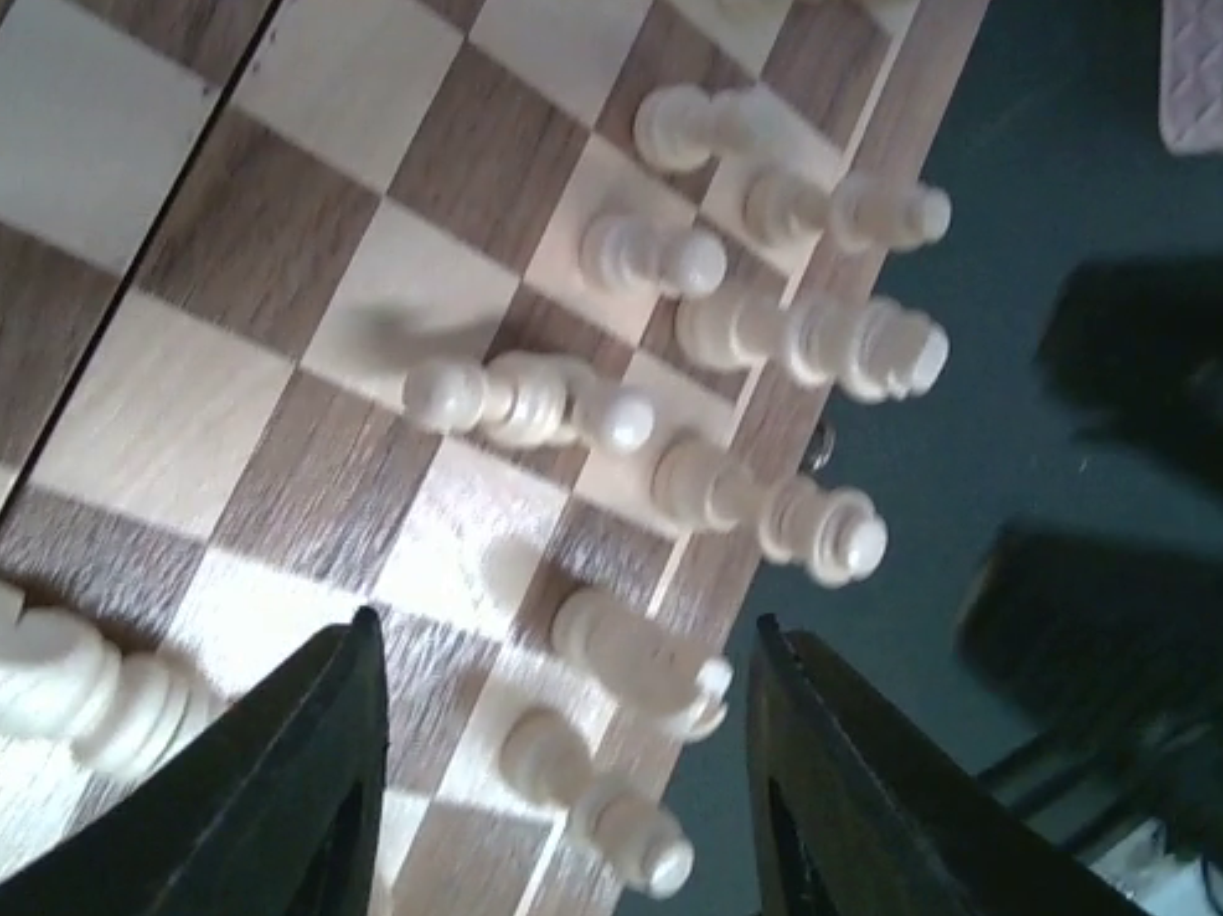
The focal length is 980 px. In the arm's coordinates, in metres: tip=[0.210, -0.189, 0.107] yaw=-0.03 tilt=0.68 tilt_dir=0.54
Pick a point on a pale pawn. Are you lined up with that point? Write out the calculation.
Pale pawn: pixel (651, 669)
Spot straight below the gripper: (310, 506)
Offset right in the picture ≈ 0.051 m
Offset up in the picture ≈ -0.029 m
Picture right, in the arm's axes = (cos(yaw), sin(yaw)) = (cos(-0.03), sin(-0.03)) = (1.000, -0.030)
Picture up, in the arm's axes = (-sin(yaw), cos(yaw)) = (0.030, 1.000)
Move = offset right × picture right + offset up × picture up = 0.051 × (1.000, -0.030) + (-0.029) × (0.030, 1.000) = (0.050, -0.031) m
Target = tip + move = (0.210, -0.189) + (0.050, -0.031) = (0.260, -0.220) m
Distance to move = √(0.050² + (-0.031)²) = 0.059 m
Lined up (within 0.02 m)? 0.059 ≥ 0.02, so no
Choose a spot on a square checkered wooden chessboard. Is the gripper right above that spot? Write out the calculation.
Square checkered wooden chessboard: pixel (132, 204)
Spot straight below the gripper: (310, 506)
Offset right in the picture ≈ -0.025 m
Offset up in the picture ≈ 0.048 m
Picture right, in the arm's axes = (cos(yaw), sin(yaw)) = (cos(-0.03), sin(-0.03)) = (1.000, -0.030)
Picture up, in the arm's axes = (-sin(yaw), cos(yaw)) = (0.030, 1.000)
Move = offset right × picture right + offset up × picture up = -0.025 × (1.000, -0.030) + 0.048 × (0.030, 1.000) = (-0.024, 0.049) m
Target = tip + move = (0.210, -0.189) + (-0.024, 0.049) = (0.186, -0.140) m
Distance to move = √((-0.024)² + 0.049²) = 0.055 m
Lined up (within 0.02 m)? 0.055 ≥ 0.02, so no
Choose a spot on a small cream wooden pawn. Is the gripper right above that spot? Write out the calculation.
Small cream wooden pawn: pixel (547, 763)
Spot straight below the gripper: (310, 506)
Offset right in the picture ≈ 0.041 m
Offset up in the picture ≈ -0.052 m
Picture right, in the arm's axes = (cos(yaw), sin(yaw)) = (cos(-0.03), sin(-0.03)) = (1.000, -0.030)
Picture up, in the arm's axes = (-sin(yaw), cos(yaw)) = (0.030, 1.000)
Move = offset right × picture right + offset up × picture up = 0.041 × (1.000, -0.030) + (-0.052) × (0.030, 1.000) = (0.039, -0.053) m
Target = tip + move = (0.210, -0.189) + (0.039, -0.053) = (0.249, -0.242) m
Distance to move = √(0.039² + (-0.053)²) = 0.066 m
Lined up (within 0.02 m)? 0.066 ≥ 0.02, so no
